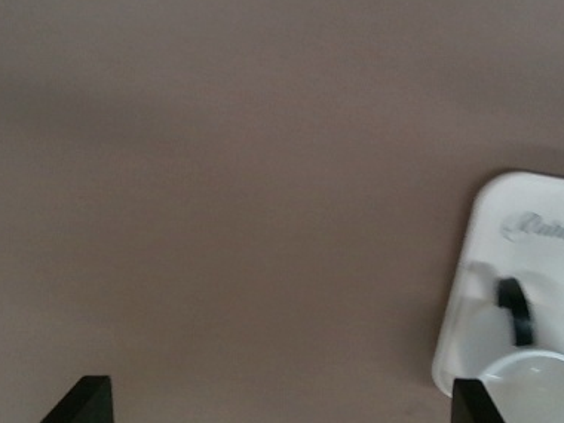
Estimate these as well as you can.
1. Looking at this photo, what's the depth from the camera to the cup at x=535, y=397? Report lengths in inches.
Approx. 18.3 inches
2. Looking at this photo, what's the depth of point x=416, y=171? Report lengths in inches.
Approx. 18.1 inches
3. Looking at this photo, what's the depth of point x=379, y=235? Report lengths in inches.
Approx. 19.0 inches
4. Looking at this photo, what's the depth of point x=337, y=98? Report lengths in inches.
Approx. 17.6 inches
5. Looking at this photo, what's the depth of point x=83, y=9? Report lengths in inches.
Approx. 17.7 inches
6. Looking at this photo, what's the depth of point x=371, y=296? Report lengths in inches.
Approx. 19.8 inches
